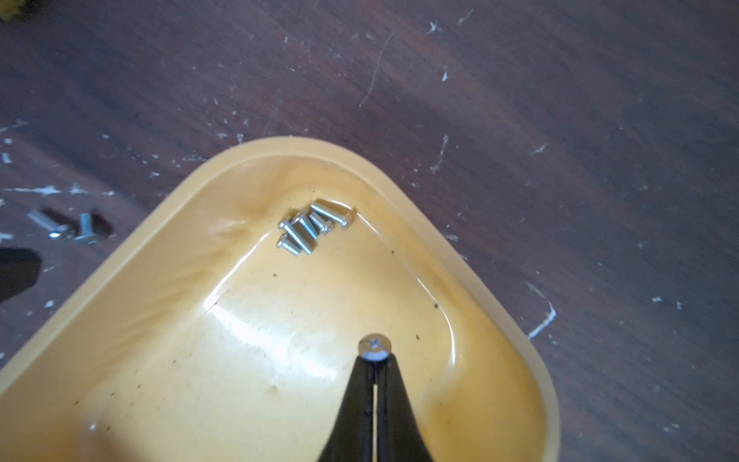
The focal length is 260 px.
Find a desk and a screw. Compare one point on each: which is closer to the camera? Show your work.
Desk: at (520, 99), depth ≈ 14.7 cm
Screw: at (374, 347), depth ≈ 9.3 cm
Depths: 9.3 < 14.7
Answer: screw
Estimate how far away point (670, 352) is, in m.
0.160
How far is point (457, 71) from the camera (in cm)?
14.5
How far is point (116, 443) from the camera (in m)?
0.155
